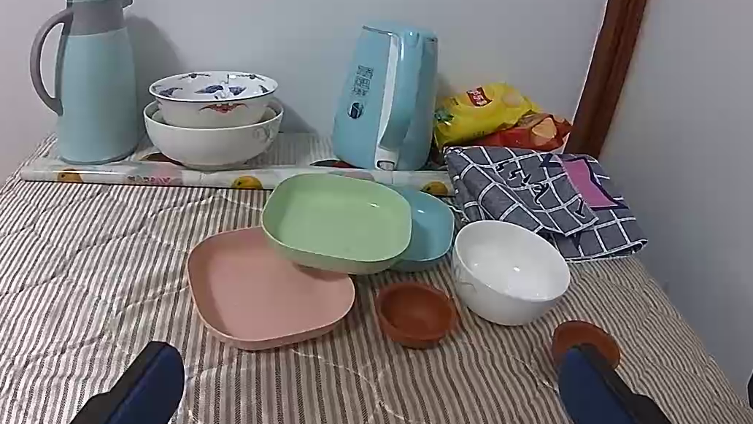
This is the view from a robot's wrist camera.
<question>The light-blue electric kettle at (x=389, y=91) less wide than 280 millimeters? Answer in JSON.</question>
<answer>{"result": true}</answer>
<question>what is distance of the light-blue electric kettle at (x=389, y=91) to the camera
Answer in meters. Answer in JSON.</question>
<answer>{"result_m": 0.565}</answer>
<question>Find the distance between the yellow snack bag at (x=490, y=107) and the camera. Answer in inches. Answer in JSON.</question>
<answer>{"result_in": 26.6}</answer>
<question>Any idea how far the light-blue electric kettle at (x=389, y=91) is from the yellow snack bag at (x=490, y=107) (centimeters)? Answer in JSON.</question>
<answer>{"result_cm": 19.9}</answer>
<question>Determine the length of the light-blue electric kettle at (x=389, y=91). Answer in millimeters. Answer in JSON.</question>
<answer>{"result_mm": 194}</answer>
